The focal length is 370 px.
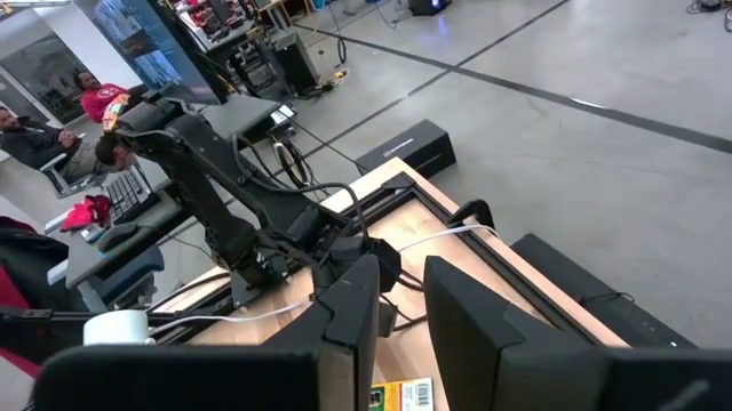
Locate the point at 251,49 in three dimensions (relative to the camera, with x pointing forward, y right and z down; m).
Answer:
(3.761, -1.167, -1.599)

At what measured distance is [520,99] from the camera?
8.215 feet

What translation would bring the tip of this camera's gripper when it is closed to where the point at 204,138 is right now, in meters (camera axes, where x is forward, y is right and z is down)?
(0.350, -0.211, -0.103)

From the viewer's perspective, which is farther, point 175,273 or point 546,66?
point 546,66

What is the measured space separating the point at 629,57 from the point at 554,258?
215.0cm

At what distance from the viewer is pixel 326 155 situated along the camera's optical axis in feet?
9.847

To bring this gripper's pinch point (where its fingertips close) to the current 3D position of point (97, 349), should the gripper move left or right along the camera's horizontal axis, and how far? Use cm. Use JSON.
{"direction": "left", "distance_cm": 3.6}

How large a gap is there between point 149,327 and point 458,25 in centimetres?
421.2

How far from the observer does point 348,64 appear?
448.8 cm

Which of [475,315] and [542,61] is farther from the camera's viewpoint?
[542,61]

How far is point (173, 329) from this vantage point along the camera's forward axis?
71.7cm

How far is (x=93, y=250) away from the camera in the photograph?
1079mm

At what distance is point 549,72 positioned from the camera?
2.609 m

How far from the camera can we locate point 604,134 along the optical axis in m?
1.960

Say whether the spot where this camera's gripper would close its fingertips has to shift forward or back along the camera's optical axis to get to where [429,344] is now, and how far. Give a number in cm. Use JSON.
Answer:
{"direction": "forward", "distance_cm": 42.5}

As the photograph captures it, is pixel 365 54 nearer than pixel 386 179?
No

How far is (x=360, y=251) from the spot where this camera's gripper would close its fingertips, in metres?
0.339

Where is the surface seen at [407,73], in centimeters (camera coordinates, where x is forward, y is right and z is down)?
(357.6, 40.6, -128.4)

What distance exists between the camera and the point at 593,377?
0.038 meters

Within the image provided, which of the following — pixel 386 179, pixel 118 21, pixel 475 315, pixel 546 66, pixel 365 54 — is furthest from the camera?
pixel 365 54

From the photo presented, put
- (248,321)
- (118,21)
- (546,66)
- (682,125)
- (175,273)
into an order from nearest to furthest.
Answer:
(248,321) < (118,21) < (682,125) < (175,273) < (546,66)

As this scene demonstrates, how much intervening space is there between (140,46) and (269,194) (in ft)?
2.970

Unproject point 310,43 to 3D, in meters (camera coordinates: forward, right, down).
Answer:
(5.208, -0.777, -2.292)

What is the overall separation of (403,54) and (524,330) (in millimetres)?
4334

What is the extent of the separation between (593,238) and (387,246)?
1.422 metres

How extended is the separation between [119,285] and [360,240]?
62.02 inches

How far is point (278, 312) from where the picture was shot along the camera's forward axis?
2.280ft
